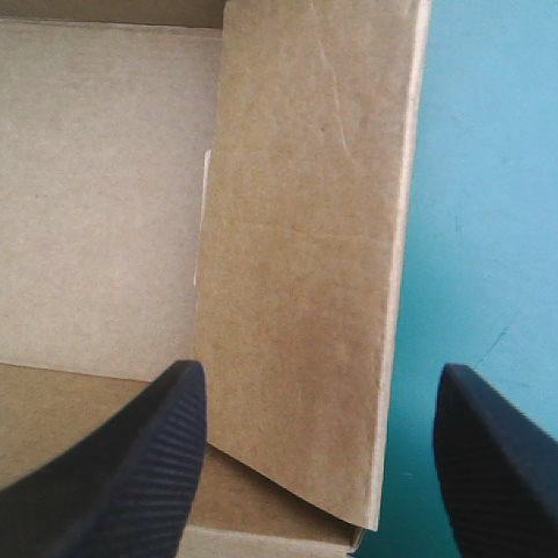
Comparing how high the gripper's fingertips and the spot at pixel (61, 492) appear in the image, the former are higher.
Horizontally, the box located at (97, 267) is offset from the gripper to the left.
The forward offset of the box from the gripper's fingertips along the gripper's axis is 14.1 centimetres.
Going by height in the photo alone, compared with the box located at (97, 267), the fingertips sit lower.
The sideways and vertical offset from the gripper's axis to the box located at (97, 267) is 10.1 centimetres left and 2.7 centimetres down.
